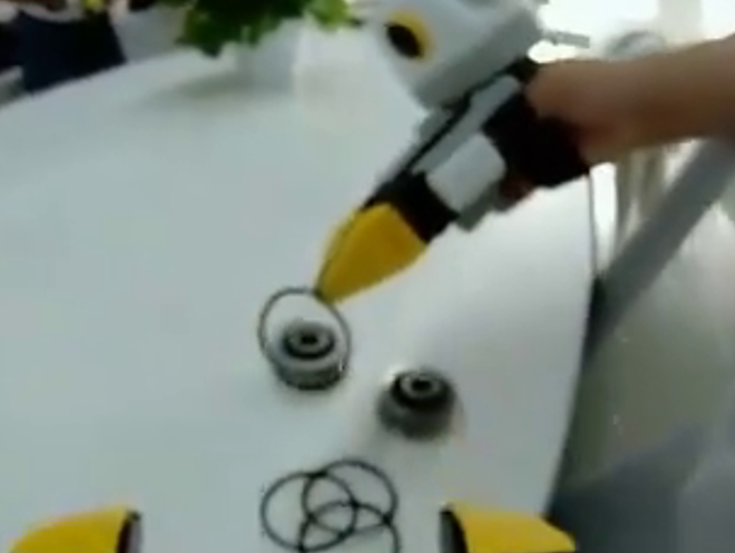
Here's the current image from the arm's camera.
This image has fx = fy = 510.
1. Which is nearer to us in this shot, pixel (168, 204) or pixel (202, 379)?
Pixel (202, 379)
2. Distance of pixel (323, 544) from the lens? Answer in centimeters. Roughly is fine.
20 cm
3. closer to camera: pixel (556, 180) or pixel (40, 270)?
Pixel (556, 180)
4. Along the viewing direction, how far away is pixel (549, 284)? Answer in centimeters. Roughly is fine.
38 cm
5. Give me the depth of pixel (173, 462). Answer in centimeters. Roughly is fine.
23 cm
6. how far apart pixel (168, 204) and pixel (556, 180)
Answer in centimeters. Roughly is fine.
36 cm
